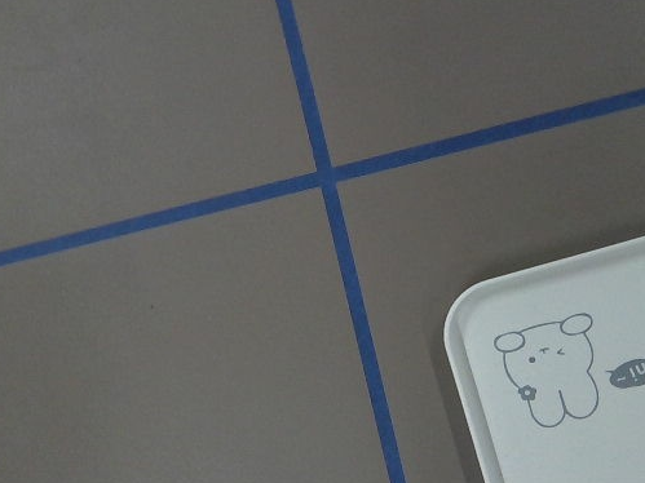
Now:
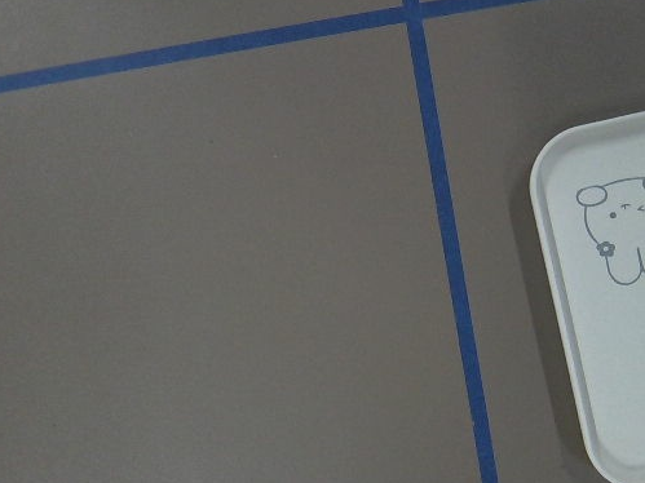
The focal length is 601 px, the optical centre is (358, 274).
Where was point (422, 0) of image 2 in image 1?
[334, 164]
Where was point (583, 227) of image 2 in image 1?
[503, 373]
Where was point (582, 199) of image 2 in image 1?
[500, 345]
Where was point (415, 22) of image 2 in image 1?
[329, 185]
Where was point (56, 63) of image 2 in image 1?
[14, 244]
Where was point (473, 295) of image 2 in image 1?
[401, 441]
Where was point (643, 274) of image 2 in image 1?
[566, 416]
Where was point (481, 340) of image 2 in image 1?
out of view
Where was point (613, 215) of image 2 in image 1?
[532, 359]
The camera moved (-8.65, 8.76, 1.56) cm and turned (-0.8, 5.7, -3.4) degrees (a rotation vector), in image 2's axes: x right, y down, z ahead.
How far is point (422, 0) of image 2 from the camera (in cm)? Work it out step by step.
In image 1: (334, 164)
Lens distortion: small
With the camera's turn undone = (334, 164) rotated by (0.8, -5.7, 3.4) degrees = (280, 151)
Shift in y = 151 - 0 = 151 px
Pixels from centre = 151 - 274 = -123 px
Depth = (focal length · move down - pixels from centre · move ahead) / shift = (601 · 8.76 - (-123) · 1.56) / 151 = (5264.76 - (-191.88)) / 151 = 5456.64 / 151 = 36.1 cm
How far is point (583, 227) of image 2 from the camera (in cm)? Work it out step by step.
In image 1: (503, 373)
Lens distortion: small
With the camera's turn undone = (503, 373) rotated by (0.8, -5.7, 3.4) degrees = (435, 369)
Shift in x = 435 - 583 = -148 px
Pixels from centre = 435 - 358 = 77 px
Depth = (focal length · move right - pixels from centre · move ahead) / shift = (601 · (-8.65) - 77 · 1.56) / (-148) = (-5198.65 - 120.12) / (-148) = -5318.77 / (-148) = 35.9 cm
